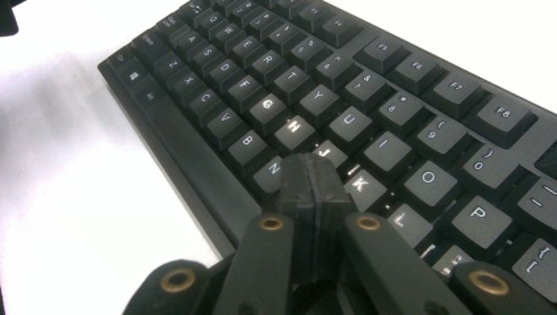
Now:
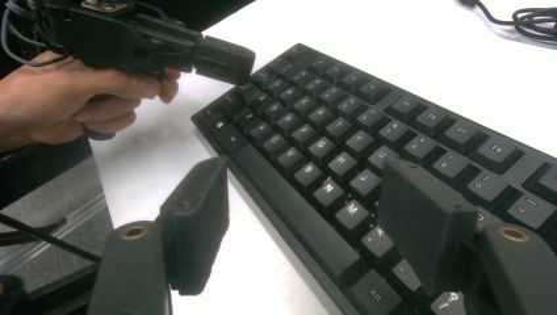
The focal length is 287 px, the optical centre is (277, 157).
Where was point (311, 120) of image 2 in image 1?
[256, 69]
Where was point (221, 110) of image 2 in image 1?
[137, 56]
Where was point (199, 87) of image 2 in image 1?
[116, 24]
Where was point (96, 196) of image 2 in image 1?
hidden
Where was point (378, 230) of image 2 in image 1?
hidden
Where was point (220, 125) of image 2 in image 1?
[134, 76]
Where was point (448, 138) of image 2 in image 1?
[438, 97]
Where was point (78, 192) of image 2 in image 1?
hidden
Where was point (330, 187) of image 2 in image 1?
[276, 166]
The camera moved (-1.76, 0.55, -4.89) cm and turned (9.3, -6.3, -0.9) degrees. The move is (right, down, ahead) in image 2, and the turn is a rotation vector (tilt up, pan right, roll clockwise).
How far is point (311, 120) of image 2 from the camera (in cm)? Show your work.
Same point in image 1: (256, 69)
Lens distortion: small
Corrected for the turn = (256, 69) rotated by (-9.3, 6.3, 0.9) degrees = (289, 118)
Disparity in x = 289 - 311 = -22 px
Pixels from centre = 289 - 277 = 12 px
Depth = (focal length * move right - pixels from centre * move ahead) / disparity = (287 * (-1.76) - 12 * (-4.89)) / (-22) = (-505.12 - (-58.68)) / (-22) = -446.44 / (-22) = 20.3 cm
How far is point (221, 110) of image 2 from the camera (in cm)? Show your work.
Same point in image 1: (137, 56)
Lens distortion: small
Corrected for the turn = (137, 56) rotated by (-9.3, 6.3, 0.9) degrees = (180, 107)
Disparity in x = 180 - 221 = -41 px
Pixels from centre = 180 - 277 = -97 px
Depth = (focal length * move right - pixels from centre * move ahead) / disparity = (287 * (-1.76) - (-97) * (-4.89)) / (-41) = (-505.12 - 474.33) / (-41) = -979.45 / (-41) = 23.9 cm
